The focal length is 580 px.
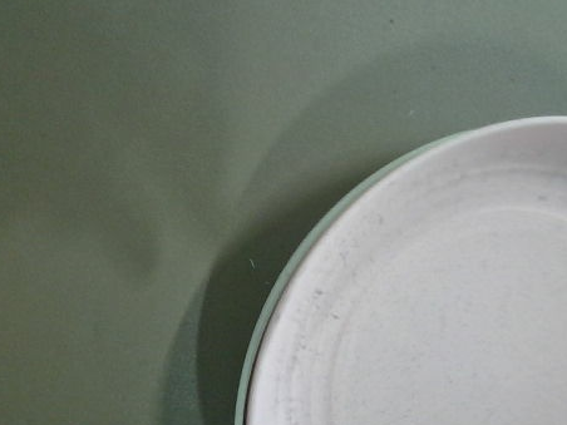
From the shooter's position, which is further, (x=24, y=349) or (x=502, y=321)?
(x=502, y=321)

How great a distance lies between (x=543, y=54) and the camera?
254 mm

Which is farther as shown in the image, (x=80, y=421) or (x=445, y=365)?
(x=445, y=365)

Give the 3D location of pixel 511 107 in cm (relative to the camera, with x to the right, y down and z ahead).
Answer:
(10.0, -4.6, 25.3)

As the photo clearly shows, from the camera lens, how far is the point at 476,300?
246 millimetres

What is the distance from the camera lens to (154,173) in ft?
0.698

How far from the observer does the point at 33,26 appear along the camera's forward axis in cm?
19.3

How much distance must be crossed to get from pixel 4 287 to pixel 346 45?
15.4 centimetres

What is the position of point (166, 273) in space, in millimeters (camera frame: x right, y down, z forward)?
(-44, 23, 219)

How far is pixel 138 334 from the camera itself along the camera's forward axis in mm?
220

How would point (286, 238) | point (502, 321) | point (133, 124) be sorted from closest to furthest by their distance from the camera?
point (133, 124) → point (286, 238) → point (502, 321)

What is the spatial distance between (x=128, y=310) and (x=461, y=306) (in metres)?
0.134

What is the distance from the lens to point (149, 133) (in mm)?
210

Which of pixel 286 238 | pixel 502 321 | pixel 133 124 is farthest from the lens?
pixel 502 321

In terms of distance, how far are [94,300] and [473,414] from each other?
16.6 cm

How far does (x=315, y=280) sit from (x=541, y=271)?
10.9cm

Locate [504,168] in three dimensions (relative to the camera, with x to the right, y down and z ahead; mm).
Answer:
(87, -17, 229)

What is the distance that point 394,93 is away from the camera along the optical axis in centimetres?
23.6

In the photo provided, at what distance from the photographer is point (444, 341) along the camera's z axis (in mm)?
245

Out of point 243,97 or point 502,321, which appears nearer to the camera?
point 243,97

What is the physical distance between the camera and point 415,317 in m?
0.239

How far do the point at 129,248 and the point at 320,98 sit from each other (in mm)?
92

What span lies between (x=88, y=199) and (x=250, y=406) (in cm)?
9.3
